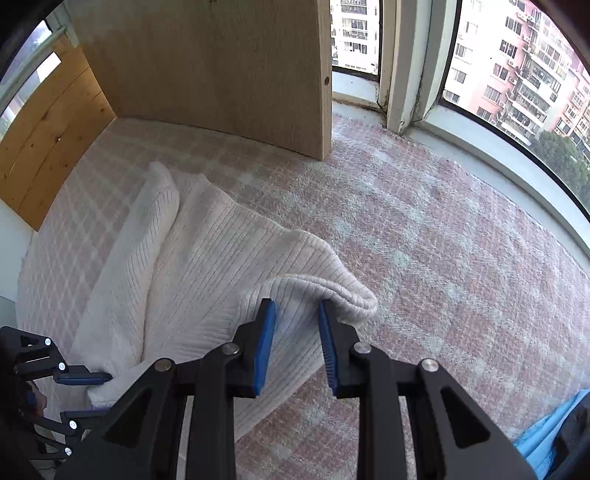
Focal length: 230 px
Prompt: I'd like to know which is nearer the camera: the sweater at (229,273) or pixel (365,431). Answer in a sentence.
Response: Pretty sure it's pixel (365,431).

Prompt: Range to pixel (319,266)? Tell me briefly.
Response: Somewhere near 13.5 cm.

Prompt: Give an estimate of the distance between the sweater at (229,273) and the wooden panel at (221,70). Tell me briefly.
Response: Roughly 16.3 cm in a straight line.

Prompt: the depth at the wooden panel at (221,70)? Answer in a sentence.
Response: The camera is 13.4 cm from the wooden panel at (221,70).

